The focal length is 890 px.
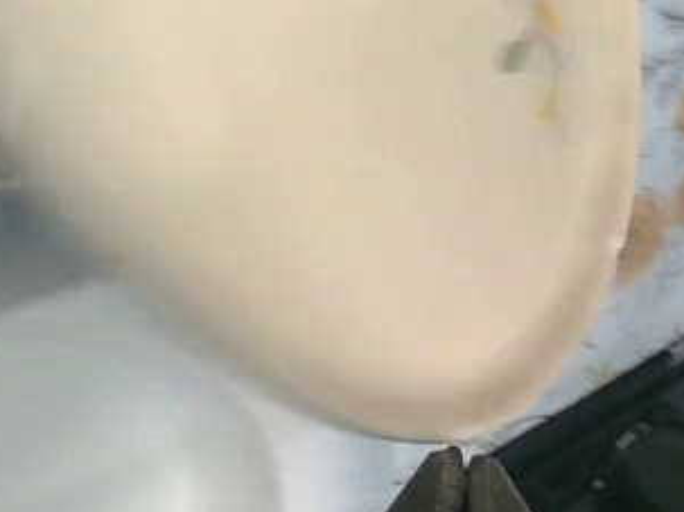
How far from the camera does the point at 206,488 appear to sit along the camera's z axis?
0.25m

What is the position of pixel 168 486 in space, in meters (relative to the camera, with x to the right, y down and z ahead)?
(-0.048, 0.064, 0.249)

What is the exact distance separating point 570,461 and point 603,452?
0.02m

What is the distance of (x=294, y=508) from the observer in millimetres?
246

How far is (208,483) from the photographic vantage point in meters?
0.25

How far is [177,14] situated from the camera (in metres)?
0.20

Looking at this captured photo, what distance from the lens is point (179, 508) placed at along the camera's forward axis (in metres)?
0.25

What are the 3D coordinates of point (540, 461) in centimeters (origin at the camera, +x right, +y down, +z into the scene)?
(8.2, 8.5, 35.4)

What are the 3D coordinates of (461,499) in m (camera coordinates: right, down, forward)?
(0.016, 0.033, 0.116)

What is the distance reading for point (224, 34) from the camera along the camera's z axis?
8.17 inches

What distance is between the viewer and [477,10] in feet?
0.79

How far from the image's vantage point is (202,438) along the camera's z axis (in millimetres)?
240

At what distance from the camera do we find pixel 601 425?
1.206ft
